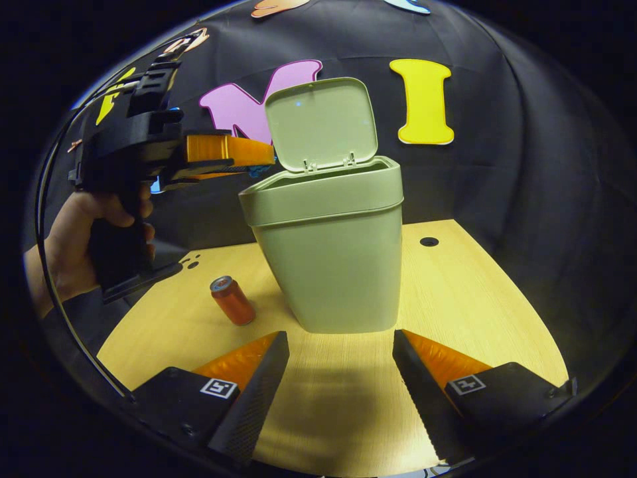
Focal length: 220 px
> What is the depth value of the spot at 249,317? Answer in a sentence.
The spot at 249,317 has a depth from the camera of 393 millimeters.
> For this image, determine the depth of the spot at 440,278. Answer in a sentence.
The estimated depth of the spot at 440,278 from the camera is 386 millimeters.
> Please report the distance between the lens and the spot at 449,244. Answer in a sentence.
The camera sees the spot at 449,244 at a depth of 483 millimeters.
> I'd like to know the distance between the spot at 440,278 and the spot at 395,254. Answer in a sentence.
The vector from the spot at 440,278 to the spot at 395,254 has a length of 235 millimeters.
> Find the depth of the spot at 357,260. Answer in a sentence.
As far as I can tell, the spot at 357,260 is 237 millimeters from the camera.
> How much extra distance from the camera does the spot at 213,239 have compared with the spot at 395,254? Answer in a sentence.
The additional distance from the camera to the spot at 213,239, beyond the spot at 395,254, is 561 millimeters.
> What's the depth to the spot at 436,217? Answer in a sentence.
The camera sees the spot at 436,217 at a depth of 600 millimeters.
